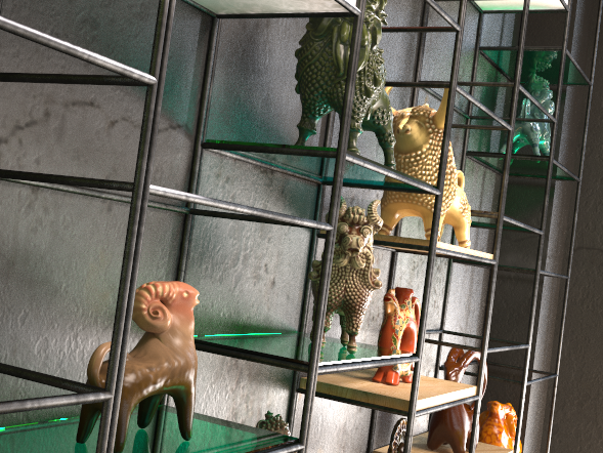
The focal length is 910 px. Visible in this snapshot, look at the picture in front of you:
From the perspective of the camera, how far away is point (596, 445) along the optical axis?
134 inches

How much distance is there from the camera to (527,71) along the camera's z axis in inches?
123

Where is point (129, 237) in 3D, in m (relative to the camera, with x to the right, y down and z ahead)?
(-0.18, 0.01, 0.95)

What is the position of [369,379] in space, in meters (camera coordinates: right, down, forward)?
(0.15, 0.35, 2.11)

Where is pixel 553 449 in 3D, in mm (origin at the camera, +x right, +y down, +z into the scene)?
(939, 832, 3475)

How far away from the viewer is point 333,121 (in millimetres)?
1980

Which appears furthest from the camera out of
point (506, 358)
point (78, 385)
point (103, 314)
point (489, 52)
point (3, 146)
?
point (506, 358)

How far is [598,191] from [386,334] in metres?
1.74

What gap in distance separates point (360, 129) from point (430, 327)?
1.29 m

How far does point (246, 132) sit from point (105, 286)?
459mm

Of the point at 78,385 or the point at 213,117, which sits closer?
the point at 78,385

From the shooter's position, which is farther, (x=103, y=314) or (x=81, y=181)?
(x=103, y=314)

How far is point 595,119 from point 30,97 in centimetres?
278

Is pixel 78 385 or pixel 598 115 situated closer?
pixel 78 385

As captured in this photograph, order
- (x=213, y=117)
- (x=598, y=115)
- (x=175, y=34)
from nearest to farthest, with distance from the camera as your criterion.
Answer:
(x=175, y=34), (x=213, y=117), (x=598, y=115)

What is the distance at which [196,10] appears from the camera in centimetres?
148

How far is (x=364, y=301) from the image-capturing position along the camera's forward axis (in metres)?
1.62

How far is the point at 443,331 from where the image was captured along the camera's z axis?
9.33 ft

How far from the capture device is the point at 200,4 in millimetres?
1474

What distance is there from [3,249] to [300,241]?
857mm

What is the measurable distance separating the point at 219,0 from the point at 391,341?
0.93m

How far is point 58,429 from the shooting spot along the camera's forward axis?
1207 millimetres

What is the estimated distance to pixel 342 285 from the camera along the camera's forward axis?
1611mm
